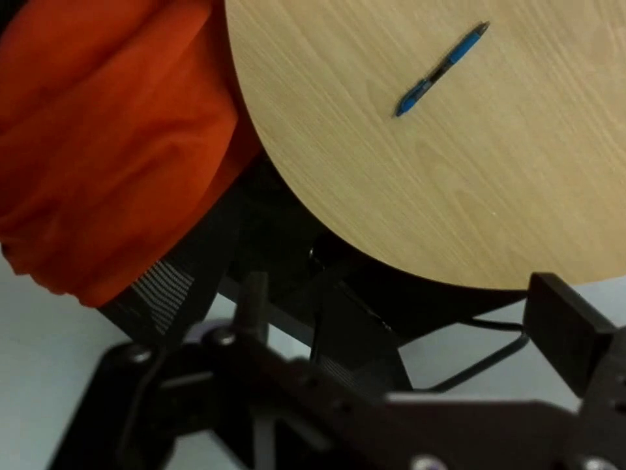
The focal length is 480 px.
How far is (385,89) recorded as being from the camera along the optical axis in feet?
1.893

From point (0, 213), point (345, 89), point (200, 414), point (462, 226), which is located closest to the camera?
point (200, 414)

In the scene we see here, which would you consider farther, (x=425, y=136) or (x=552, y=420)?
(x=425, y=136)

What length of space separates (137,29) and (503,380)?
5.254 feet

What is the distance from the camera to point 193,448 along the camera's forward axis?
4.493ft

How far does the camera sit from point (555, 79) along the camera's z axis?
1.903 ft

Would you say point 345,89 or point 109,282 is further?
point 345,89

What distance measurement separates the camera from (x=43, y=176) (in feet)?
1.323

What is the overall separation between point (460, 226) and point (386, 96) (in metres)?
0.271

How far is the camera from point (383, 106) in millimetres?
593

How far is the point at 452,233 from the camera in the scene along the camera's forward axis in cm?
76.7

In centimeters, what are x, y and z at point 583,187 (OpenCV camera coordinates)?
(39.6, -6.9, 70.8)

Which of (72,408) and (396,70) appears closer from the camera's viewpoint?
(396,70)

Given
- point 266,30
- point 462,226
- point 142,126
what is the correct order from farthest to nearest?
point 462,226 > point 266,30 > point 142,126

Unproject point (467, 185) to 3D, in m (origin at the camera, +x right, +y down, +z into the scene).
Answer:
(0.223, -0.072, 0.697)

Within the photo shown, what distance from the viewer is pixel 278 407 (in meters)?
0.088

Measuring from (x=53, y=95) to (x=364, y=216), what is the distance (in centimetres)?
45.4

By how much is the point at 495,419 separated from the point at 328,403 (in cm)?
3.3

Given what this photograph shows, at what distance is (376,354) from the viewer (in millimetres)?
1171

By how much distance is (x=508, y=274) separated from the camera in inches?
33.40

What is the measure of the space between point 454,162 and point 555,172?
0.151m

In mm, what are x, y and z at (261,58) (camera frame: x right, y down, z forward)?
(-58, -200, 542)

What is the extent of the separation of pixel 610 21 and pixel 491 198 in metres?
0.266
